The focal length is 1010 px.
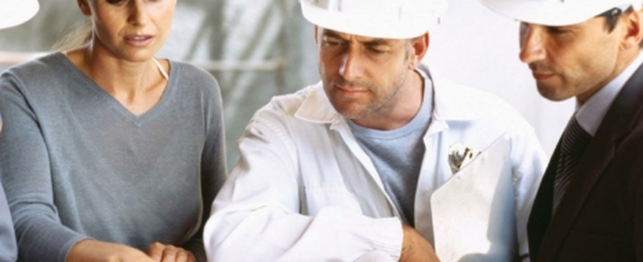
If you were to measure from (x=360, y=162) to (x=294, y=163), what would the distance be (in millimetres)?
174

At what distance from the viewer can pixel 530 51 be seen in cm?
223

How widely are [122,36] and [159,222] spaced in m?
0.49

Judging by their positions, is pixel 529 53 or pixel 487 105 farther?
pixel 487 105

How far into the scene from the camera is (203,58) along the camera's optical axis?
5828 mm

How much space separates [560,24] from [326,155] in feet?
2.46

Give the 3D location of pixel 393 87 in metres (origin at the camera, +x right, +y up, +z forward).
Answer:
(0.18, 0.11, 2.57)

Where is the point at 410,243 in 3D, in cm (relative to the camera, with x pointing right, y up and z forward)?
(21, -27, 240)

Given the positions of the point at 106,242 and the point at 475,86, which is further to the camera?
the point at 475,86

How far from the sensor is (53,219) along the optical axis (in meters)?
2.37

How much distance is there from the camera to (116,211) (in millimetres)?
2556

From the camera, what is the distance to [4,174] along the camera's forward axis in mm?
2411

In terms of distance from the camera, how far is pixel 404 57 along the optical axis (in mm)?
2585

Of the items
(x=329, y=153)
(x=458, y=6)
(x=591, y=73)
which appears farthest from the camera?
(x=458, y=6)

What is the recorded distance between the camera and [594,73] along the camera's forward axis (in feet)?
7.10

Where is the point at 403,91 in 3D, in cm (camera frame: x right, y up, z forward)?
(22, 10, 269)

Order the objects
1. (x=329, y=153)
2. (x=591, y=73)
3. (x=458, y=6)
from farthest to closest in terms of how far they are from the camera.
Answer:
(x=458, y=6) → (x=329, y=153) → (x=591, y=73)

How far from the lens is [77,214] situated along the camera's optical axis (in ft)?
8.27

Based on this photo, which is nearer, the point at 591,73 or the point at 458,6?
the point at 591,73

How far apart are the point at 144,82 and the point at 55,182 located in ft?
1.19

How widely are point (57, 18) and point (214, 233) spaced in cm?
377

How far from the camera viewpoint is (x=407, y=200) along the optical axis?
8.63 feet

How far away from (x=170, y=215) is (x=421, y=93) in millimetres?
747
